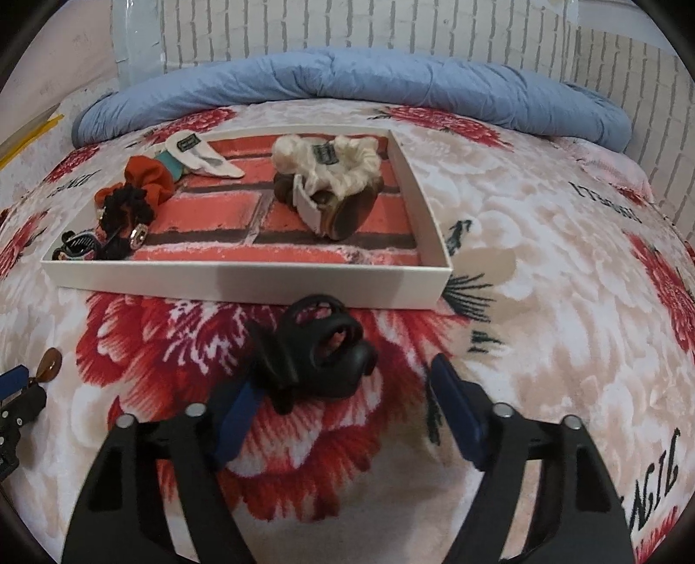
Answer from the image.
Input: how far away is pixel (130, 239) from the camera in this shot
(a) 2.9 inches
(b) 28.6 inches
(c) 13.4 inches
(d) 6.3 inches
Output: (d)
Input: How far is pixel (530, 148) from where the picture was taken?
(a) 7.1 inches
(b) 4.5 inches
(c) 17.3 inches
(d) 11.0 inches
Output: (c)
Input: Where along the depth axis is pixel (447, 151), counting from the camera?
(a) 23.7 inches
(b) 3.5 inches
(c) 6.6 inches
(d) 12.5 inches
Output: (d)
